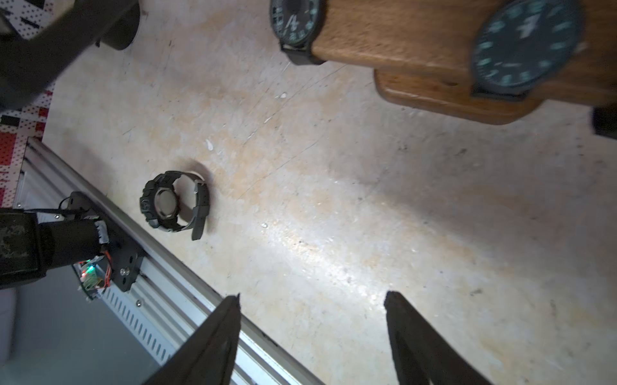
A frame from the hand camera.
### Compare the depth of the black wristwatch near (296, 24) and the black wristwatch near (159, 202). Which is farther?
The black wristwatch near (159, 202)

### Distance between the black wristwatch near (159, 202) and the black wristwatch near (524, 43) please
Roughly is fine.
34 centimeters

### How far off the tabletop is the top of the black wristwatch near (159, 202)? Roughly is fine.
5 centimeters

